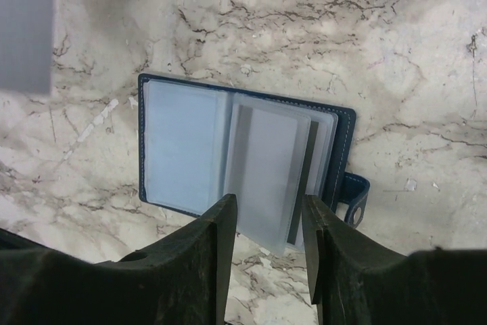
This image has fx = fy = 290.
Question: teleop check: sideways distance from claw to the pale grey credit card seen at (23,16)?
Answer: left: 20.8 cm

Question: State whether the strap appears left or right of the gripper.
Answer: right

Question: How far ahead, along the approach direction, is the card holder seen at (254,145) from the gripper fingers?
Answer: approximately 5.1 cm

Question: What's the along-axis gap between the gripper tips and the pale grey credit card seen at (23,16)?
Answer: approximately 17.0 cm

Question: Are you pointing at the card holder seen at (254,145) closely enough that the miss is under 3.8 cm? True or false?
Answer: true

